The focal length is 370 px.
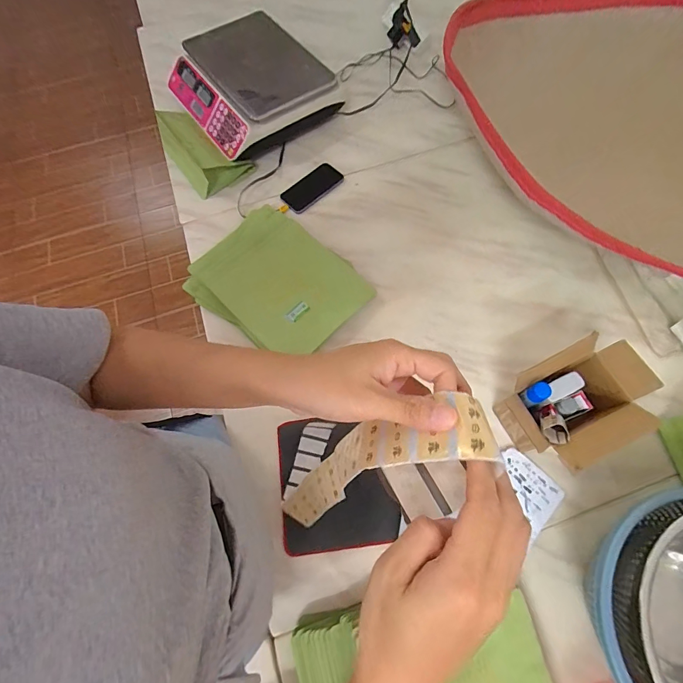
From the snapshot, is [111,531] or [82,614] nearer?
[82,614]

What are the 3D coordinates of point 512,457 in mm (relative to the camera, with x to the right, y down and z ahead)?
(279, 189, 602)

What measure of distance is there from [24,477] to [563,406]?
61.5cm

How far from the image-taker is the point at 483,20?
866 millimetres

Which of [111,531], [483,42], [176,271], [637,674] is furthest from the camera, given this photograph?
[176,271]

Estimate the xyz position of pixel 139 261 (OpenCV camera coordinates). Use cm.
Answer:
(-82.5, -32.6, 150.4)

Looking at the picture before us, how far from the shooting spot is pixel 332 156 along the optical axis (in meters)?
0.867

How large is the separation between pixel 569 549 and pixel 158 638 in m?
0.578

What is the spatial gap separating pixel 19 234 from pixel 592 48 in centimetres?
202.6

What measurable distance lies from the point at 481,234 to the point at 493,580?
717 millimetres

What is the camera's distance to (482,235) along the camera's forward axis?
2.534ft

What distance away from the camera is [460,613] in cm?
17.6

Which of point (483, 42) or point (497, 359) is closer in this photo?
point (497, 359)

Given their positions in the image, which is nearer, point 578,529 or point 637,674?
point 637,674

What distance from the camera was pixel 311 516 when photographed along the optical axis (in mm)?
460

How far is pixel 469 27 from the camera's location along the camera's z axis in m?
0.851

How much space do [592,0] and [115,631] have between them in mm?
1480

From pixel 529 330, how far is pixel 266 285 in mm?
504

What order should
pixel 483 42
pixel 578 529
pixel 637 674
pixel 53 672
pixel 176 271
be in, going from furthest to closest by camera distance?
pixel 176 271, pixel 483 42, pixel 578 529, pixel 637 674, pixel 53 672

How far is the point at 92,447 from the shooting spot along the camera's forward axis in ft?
0.784

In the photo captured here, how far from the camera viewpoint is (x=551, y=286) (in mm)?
729

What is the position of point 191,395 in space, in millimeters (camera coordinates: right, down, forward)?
(-122, 44, 300)

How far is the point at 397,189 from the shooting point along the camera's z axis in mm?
842
